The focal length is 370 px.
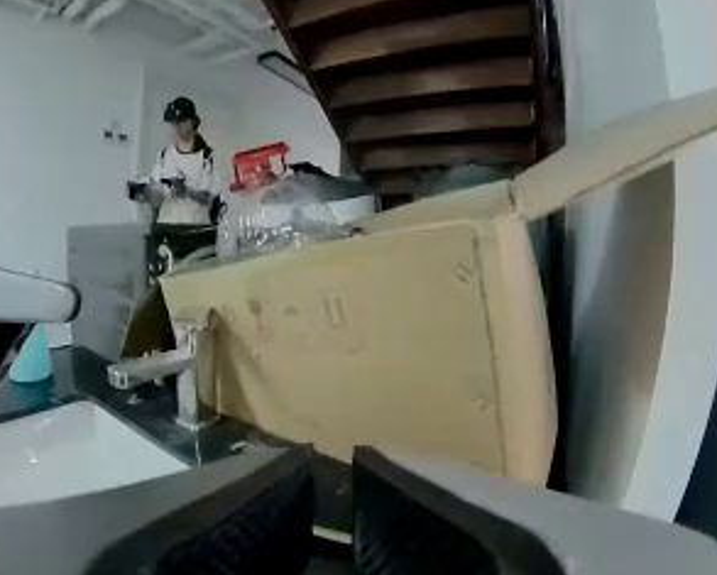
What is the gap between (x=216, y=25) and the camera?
6.651 feet

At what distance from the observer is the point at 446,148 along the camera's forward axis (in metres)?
2.180

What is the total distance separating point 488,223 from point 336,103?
78.90 inches

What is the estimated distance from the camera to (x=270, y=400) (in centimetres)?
46.9

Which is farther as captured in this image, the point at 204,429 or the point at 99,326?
the point at 99,326

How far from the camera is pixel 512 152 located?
2.032 m

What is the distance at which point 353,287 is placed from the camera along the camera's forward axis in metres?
0.353

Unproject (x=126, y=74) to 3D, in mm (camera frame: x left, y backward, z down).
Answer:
(1567, -2005, -1440)

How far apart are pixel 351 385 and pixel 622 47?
80.1 centimetres

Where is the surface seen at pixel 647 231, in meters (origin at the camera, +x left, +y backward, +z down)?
(-0.472, -0.518, -0.087)

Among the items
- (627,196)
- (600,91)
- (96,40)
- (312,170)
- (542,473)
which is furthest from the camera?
(96,40)

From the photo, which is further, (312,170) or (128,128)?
(128,128)

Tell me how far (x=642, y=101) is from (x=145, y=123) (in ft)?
9.040

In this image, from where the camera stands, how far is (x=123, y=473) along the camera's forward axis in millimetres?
481

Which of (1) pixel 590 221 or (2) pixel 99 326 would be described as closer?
(2) pixel 99 326

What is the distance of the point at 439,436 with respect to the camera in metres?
0.352

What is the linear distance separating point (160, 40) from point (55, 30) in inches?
31.01

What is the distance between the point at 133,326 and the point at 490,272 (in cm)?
61.4

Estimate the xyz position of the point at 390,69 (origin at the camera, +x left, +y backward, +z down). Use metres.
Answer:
(-0.184, -1.824, -1.184)

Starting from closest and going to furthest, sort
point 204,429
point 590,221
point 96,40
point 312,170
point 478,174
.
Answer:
point 204,429 → point 590,221 → point 478,174 → point 312,170 → point 96,40

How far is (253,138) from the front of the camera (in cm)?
313.6

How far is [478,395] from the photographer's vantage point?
0.320m

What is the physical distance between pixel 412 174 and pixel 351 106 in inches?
25.30
